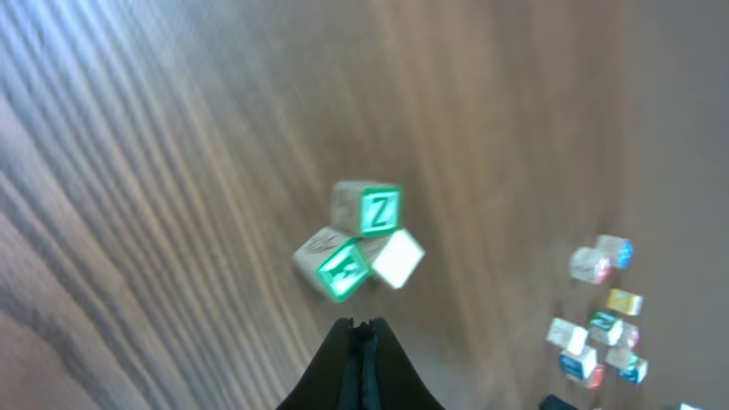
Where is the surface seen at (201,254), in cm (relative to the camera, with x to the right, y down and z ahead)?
(-8.7, 2.6, 19.6)

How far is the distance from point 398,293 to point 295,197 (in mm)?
117

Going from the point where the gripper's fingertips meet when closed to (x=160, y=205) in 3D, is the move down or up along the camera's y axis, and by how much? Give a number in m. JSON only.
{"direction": "up", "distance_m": 0.034}

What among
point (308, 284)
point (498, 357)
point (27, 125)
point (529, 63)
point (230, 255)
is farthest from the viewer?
point (498, 357)

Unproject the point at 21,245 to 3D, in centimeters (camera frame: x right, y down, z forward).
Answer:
(-14.4, 1.6, 15.3)

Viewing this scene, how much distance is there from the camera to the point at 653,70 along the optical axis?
44.6 centimetres

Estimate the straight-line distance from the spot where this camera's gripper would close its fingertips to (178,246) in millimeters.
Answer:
134

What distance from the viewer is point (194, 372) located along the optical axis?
8.02 inches

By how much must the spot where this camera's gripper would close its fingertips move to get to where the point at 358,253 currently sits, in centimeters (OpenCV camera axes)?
(-0.3, -0.6, 12.3)

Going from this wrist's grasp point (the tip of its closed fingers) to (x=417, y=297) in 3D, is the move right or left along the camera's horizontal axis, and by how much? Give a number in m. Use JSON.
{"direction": "right", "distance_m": 0.043}

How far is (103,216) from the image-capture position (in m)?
0.168

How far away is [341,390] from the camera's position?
6.2cm

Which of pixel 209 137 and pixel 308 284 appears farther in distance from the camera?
pixel 308 284

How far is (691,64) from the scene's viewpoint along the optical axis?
0.417m

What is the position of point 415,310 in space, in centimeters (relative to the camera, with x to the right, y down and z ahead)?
(4.0, 8.4, 29.9)

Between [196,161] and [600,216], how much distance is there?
1.613 feet

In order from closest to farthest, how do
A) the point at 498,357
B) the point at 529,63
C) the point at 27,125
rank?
the point at 27,125, the point at 529,63, the point at 498,357

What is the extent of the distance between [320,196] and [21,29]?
15.2 centimetres

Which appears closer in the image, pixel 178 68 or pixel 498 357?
pixel 178 68

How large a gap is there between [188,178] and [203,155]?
0.014 metres

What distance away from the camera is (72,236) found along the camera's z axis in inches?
6.40

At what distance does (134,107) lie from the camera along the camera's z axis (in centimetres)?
16.8

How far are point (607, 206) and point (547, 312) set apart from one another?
17.3cm

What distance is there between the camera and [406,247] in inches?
9.44

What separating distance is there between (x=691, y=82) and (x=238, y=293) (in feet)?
1.762

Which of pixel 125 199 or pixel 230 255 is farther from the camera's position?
pixel 230 255

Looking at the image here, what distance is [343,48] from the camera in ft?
0.738
